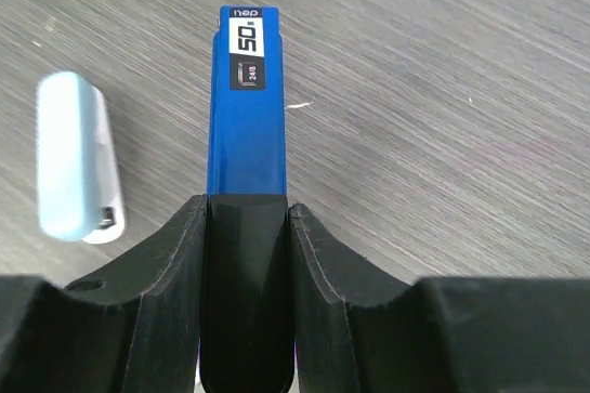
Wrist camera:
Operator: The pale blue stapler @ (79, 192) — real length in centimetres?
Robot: 10.0
